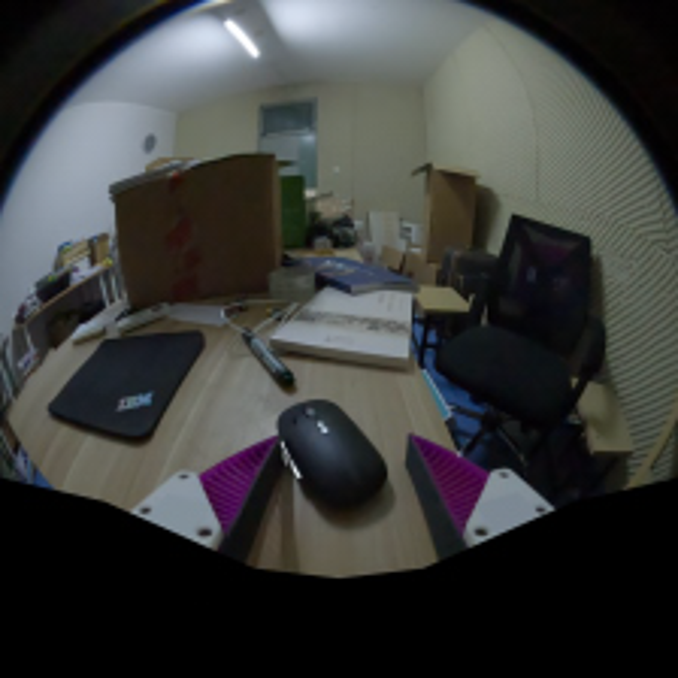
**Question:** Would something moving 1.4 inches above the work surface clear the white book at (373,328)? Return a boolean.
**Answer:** True

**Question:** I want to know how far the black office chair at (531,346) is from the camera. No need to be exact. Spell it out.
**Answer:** Thirty-three inches.

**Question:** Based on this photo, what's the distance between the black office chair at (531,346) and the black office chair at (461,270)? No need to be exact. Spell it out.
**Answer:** Thirty-two inches.

